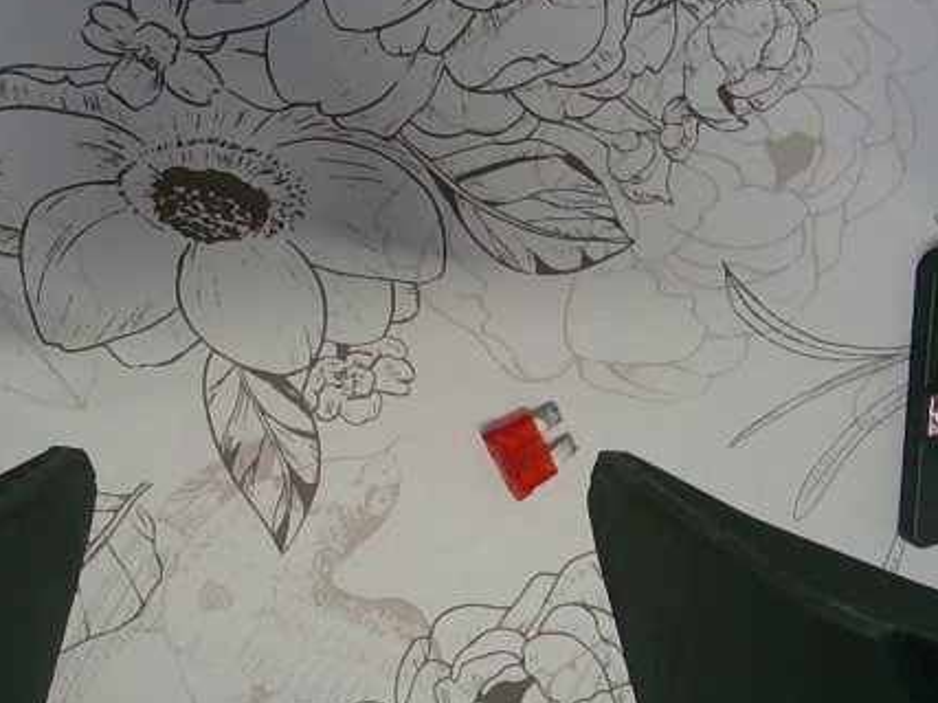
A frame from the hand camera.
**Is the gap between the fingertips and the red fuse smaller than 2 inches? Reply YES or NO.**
NO

